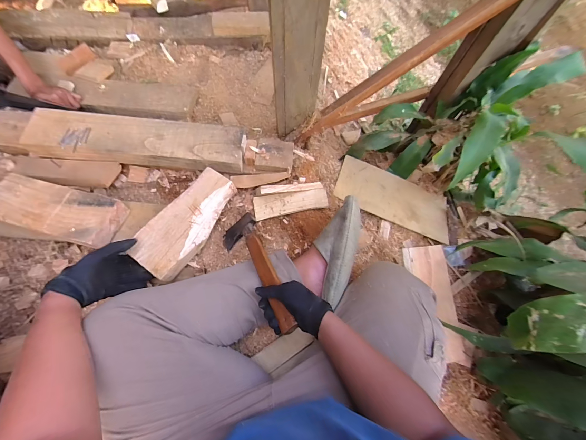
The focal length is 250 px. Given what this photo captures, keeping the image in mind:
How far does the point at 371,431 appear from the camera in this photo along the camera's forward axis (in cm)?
31.9

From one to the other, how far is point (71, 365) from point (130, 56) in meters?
0.990

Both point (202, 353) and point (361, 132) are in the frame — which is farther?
point (361, 132)

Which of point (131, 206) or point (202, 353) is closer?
point (202, 353)

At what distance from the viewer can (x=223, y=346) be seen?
1.727 ft

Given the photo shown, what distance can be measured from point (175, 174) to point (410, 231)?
74.8cm

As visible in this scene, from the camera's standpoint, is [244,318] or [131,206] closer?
[244,318]

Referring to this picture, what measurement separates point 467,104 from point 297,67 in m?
0.583

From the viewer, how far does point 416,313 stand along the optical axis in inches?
20.26

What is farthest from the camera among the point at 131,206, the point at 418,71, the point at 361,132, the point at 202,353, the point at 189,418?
the point at 418,71

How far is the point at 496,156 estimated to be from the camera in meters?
0.765

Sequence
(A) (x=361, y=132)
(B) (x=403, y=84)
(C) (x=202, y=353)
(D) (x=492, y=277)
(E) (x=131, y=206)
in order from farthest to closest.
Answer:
(B) (x=403, y=84) > (A) (x=361, y=132) > (D) (x=492, y=277) > (E) (x=131, y=206) > (C) (x=202, y=353)

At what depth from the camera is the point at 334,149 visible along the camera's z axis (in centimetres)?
99.8

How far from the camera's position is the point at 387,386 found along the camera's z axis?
399 millimetres

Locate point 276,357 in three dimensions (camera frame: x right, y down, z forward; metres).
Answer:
(-0.039, 0.324, 0.587)

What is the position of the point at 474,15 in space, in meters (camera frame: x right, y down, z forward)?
(0.388, -0.437, 0.535)

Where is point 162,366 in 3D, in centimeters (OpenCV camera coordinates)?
(-21.9, 24.5, 41.9)

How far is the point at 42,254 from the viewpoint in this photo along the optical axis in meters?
0.631

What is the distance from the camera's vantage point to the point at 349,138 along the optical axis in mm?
1085

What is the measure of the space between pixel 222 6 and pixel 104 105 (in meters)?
0.707

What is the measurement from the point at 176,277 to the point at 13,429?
34.5 centimetres

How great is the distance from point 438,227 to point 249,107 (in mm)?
776

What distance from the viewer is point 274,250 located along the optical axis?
26.16 inches
